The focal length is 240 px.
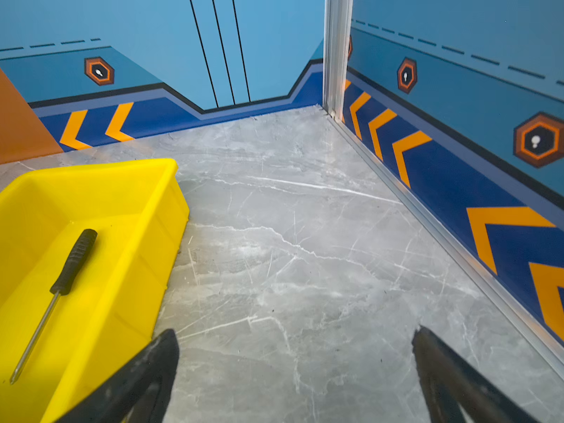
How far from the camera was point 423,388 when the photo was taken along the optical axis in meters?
0.086

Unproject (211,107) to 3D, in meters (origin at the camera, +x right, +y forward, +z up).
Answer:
(-0.152, 0.528, 0.212)

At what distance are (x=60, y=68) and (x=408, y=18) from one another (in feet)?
1.871

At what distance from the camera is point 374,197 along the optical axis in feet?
1.033

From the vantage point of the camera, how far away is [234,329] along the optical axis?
21.9 cm

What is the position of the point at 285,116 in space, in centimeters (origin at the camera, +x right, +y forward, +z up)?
(0.9, 50.9, 19.2)

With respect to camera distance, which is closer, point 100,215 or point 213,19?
point 100,215

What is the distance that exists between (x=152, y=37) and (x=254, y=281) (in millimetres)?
448

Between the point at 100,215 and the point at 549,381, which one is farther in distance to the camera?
the point at 100,215

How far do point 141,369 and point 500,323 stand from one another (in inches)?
10.53

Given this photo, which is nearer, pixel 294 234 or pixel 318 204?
pixel 294 234

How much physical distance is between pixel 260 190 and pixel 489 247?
300 millimetres

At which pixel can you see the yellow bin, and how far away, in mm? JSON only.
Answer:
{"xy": [141, 238], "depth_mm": 205}

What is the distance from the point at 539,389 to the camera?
0.538 feet

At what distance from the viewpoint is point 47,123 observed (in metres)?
0.482

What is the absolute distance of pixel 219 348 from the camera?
0.687ft

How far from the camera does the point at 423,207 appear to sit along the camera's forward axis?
0.355 m

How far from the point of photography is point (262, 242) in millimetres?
282

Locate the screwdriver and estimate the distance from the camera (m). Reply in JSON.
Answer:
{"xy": [72, 267], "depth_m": 0.264}
